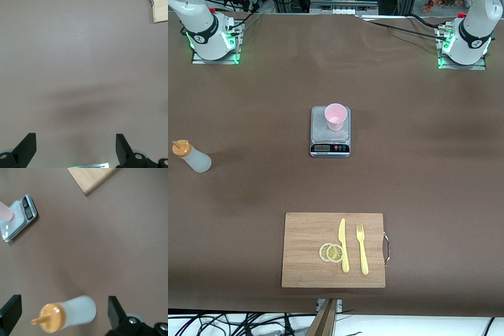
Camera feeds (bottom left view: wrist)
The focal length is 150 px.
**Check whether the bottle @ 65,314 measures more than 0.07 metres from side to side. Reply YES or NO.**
NO.

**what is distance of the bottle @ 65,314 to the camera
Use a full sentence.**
The bottle @ 65,314 has a depth from the camera of 0.306 metres.

